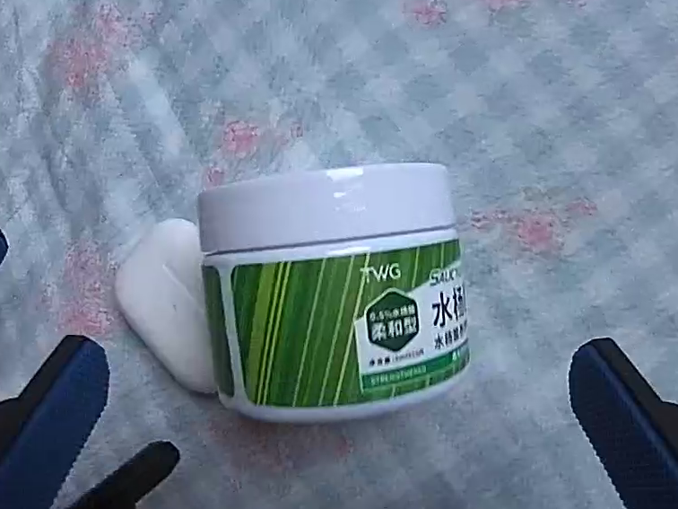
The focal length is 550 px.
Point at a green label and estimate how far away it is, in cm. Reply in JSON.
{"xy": [356, 329], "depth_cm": 11.1}
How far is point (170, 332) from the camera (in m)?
0.173
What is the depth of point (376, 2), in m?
0.174
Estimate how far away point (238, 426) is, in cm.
18.1
